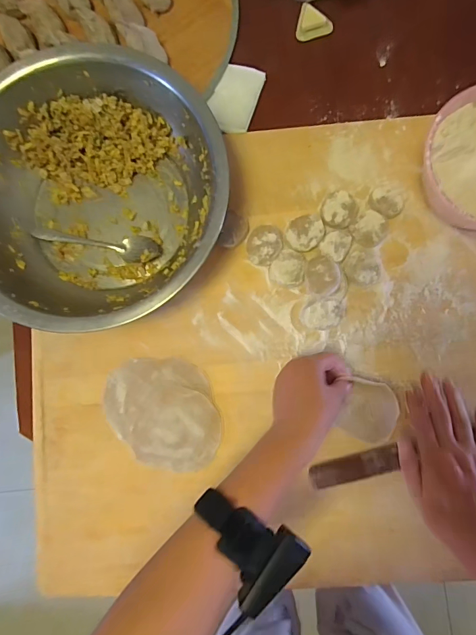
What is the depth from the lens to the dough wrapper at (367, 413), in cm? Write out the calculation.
Edge pixels: (378, 379), (362, 442)
Real size across the line of sight ≈ 7.3 cm
Size in the image = √((378 - 362)² + (442 - 379)²) = 65 px
Focal length ≈ 380 px
Distance = focal length · real size / size in the image = 380 · 7.3 / 65 = 42.7 cm
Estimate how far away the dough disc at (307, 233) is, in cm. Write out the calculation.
Edge pixels: (284, 233), (324, 233)
Real size across the line of sight ≈ 4.9 cm
Size in the image = 324 - 284 = 40 px
Distance = focal length · real size / size in the image = 380 · 4.9 / 40 = 46.6 cm
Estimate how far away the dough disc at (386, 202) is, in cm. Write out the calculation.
Edge pixels: (367, 202), (404, 202)
Real size across the line of sight ≈ 4.4 cm
Size in the image = 404 - 367 = 37 px
Distance = focal length · real size / size in the image = 380 · 4.4 / 37 = 45.2 cm
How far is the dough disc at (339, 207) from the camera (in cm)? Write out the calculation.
Edge pixels: (320, 209), (358, 209)
Real size across the line of sight ≈ 4.7 cm
Size in the image = 358 - 320 = 38 px
Distance = focal length · real size / size in the image = 380 · 4.7 / 38 = 47.0 cm
